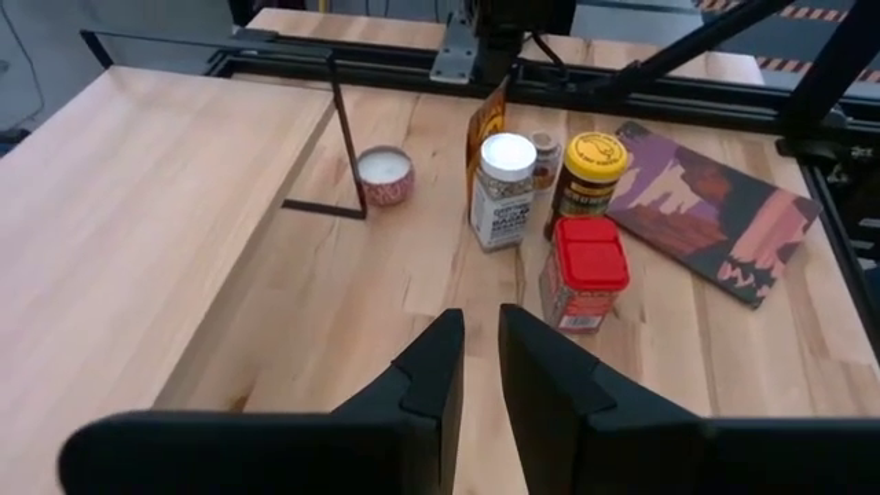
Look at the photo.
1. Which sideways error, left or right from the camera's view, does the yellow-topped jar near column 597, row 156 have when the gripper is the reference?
Right.
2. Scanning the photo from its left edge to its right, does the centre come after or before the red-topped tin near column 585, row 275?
Before.
